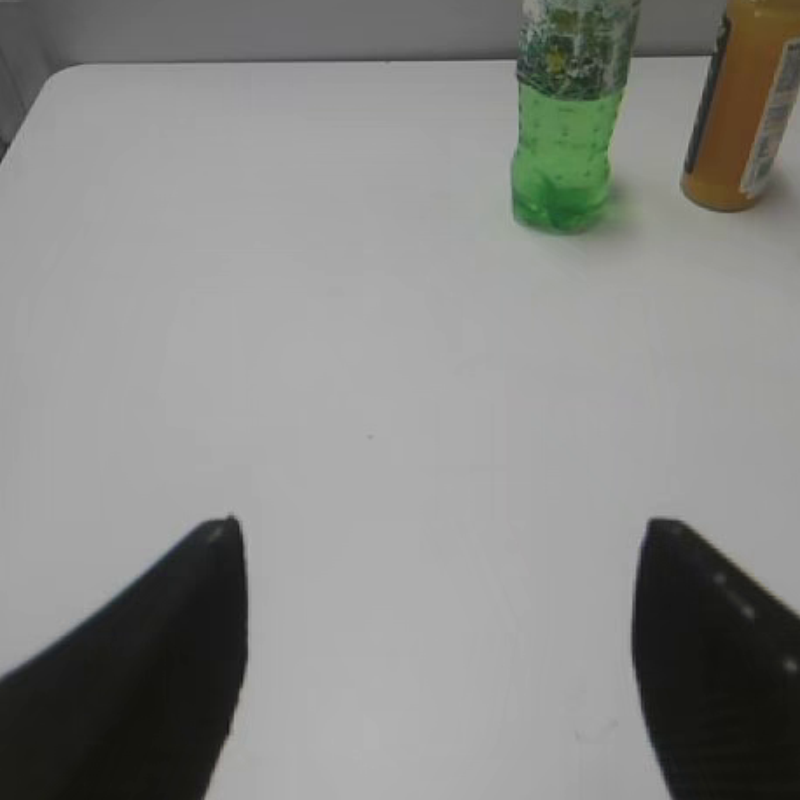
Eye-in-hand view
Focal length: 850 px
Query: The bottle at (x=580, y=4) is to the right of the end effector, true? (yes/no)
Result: yes
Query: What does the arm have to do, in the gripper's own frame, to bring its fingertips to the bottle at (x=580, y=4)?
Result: 3.0 inches to the right; 3.4 inches up; 14.8 inches forward
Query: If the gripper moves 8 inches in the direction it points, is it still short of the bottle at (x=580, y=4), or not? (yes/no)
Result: yes
